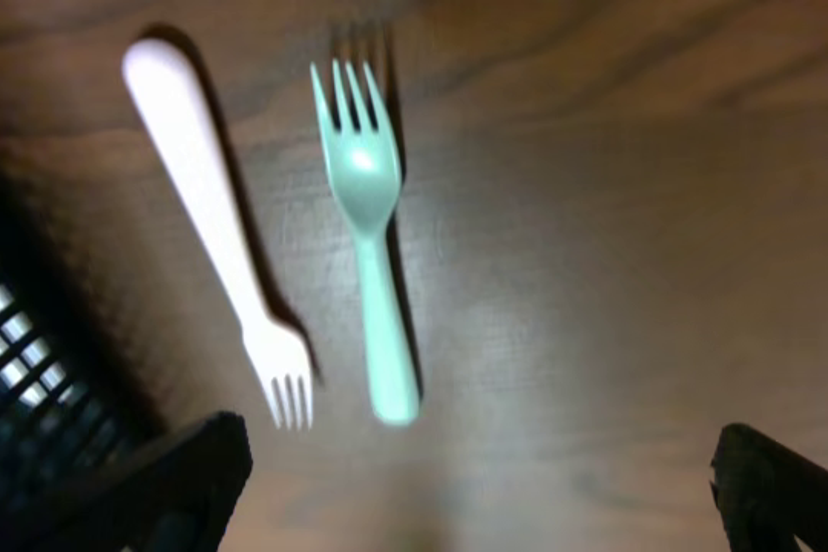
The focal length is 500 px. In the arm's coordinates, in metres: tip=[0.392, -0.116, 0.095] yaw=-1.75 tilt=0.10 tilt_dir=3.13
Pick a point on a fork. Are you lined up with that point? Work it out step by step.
Fork: at (160, 71)
Where the gripper would land: (474, 228)
Offset right in the image ≈ -0.097 m
Offset up in the image ≈ 0.056 m
Image right, in the arm's axes = (cos(yaw), sin(yaw)) = (cos(-1.75), sin(-1.75)) = (-0.178, -0.984)
Image up, in the arm's axes = (-sin(yaw), cos(yaw)) = (0.984, -0.178)
Move = offset right × image right + offset up × image up = -0.097 × (-0.178, -0.984) + 0.056 × (0.984, -0.178) = (0.072, 0.085) m
New position = tip + move = (0.392, -0.116) + (0.072, 0.085) = (0.464, -0.031) m
Distance to move = √(0.072² + 0.085²) = 0.111 m
Lined up (within 0.02 m)? 0.111 ≥ 0.02, so no
